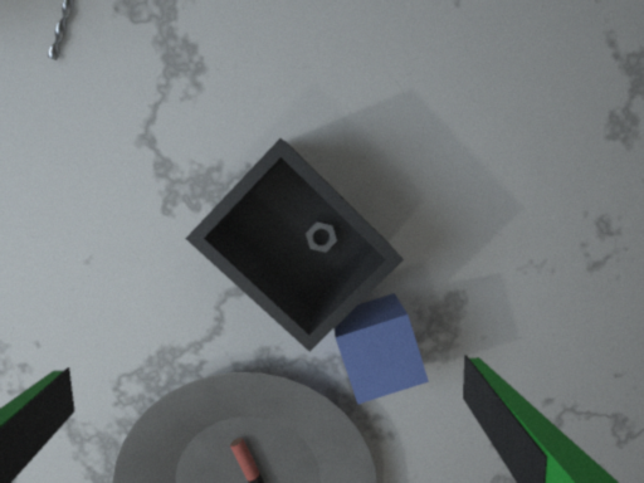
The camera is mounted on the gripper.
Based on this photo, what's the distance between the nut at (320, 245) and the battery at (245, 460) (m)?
0.174
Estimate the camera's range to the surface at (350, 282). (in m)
0.310
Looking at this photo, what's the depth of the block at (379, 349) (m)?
0.305
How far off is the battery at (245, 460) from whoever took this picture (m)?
0.356
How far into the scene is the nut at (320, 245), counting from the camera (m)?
0.329
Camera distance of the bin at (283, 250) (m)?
0.340
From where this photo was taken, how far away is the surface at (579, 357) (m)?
0.362
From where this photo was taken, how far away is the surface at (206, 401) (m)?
0.349
